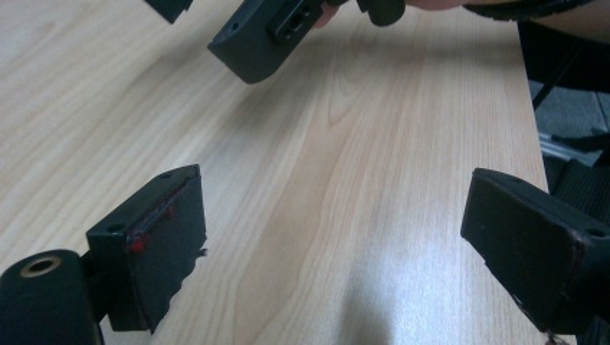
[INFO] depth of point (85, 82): 7.7 in
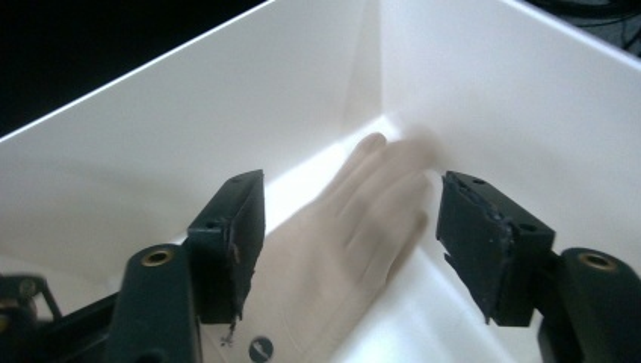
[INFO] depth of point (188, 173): 8.9 in
